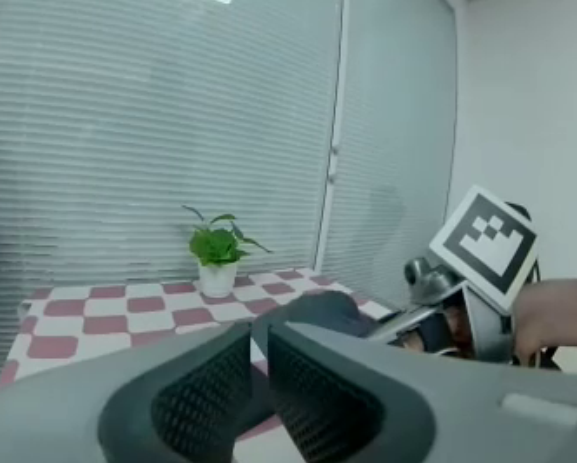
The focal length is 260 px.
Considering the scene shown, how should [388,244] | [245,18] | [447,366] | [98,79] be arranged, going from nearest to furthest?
1. [447,366]
2. [98,79]
3. [245,18]
4. [388,244]

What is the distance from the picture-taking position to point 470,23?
4.210 ft

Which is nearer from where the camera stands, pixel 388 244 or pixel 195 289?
pixel 195 289

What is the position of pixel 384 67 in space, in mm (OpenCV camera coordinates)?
(437, -705, 988)

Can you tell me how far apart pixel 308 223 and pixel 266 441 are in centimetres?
71.9

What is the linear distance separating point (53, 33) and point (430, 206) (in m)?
1.765

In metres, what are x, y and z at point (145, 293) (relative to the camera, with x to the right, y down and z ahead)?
(-0.347, 0.159, 0.587)

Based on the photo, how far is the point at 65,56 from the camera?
409 millimetres

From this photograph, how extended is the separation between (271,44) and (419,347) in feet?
2.798

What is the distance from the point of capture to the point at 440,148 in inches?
54.61

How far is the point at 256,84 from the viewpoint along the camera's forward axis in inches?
27.59

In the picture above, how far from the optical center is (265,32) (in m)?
0.668

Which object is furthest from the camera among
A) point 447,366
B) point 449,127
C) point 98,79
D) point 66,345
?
point 449,127

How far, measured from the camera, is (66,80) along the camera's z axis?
1.414 feet

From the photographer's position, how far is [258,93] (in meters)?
0.712

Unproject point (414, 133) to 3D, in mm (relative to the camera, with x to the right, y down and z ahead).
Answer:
(639, -477, 1199)

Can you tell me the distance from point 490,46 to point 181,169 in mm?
1983

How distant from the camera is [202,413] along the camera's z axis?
7.4 centimetres

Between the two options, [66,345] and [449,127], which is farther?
[449,127]

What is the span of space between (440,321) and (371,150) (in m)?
0.986

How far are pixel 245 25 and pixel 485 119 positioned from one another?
4.999ft

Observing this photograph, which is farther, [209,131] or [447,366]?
[209,131]

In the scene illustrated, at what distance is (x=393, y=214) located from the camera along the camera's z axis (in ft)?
4.017
